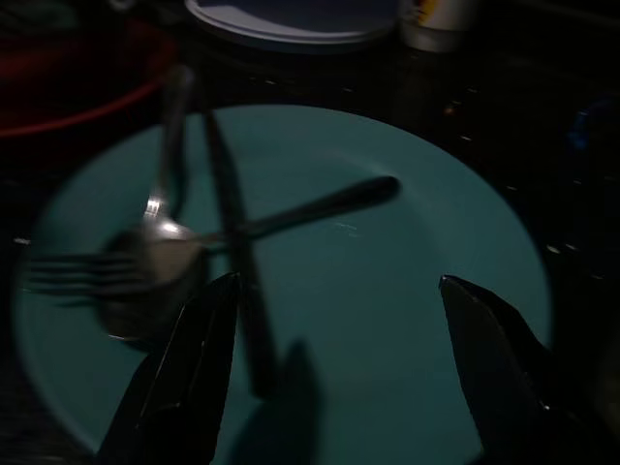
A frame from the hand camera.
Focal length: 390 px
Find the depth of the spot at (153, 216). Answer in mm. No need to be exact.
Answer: 174 mm
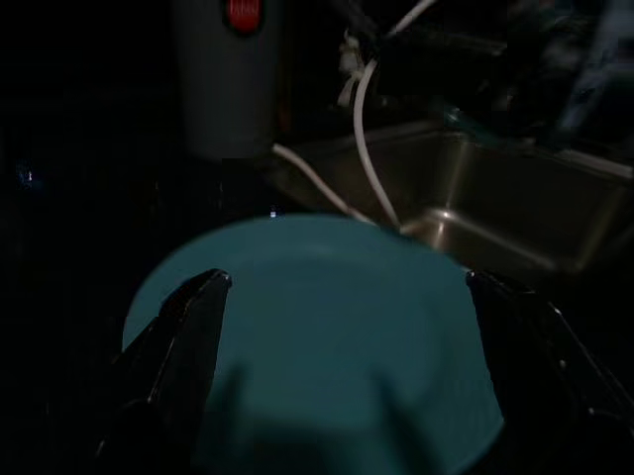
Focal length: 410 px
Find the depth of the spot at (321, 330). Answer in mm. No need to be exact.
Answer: 230 mm
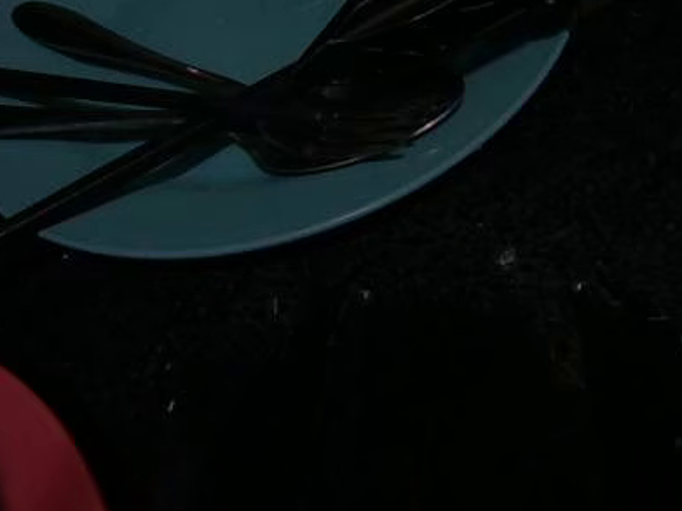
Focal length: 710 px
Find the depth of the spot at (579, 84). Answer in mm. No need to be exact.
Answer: 207 mm
